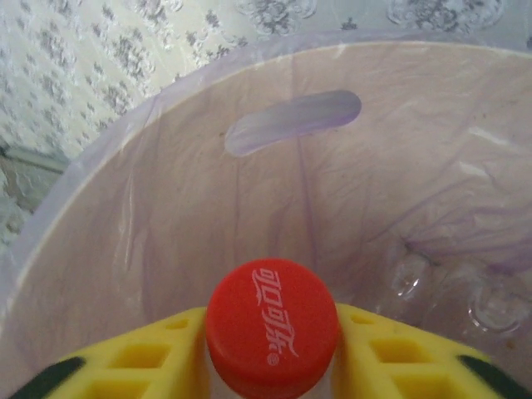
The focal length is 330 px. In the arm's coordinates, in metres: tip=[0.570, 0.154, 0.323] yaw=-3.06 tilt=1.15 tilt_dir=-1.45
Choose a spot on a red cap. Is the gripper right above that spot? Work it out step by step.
Red cap: at (272, 326)
Where the gripper would land: (270, 322)
Offset right in the picture ≈ 0.002 m
Offset up in the picture ≈ -0.007 m
Picture right, in the arm's axes = (cos(yaw), sin(yaw)) = (cos(-3.06), sin(-3.06)) = (-0.997, -0.082)
Picture up, in the arm's axes = (-sin(yaw), cos(yaw)) = (0.082, -0.997)
Move = offset right * picture right + offset up * picture up = 0.002 * (-0.997, -0.082) + (-0.007) * (0.082, -0.997) = (-0.003, 0.007) m
Target = tip + move = (0.570, 0.154) + (-0.003, 0.007) = (0.567, 0.161) m
Length of the move = sqrt((-0.003)^2 + 0.007^2) = 0.008 m
Lined up (within 0.02 m)? 0.008 < 0.02, so yes
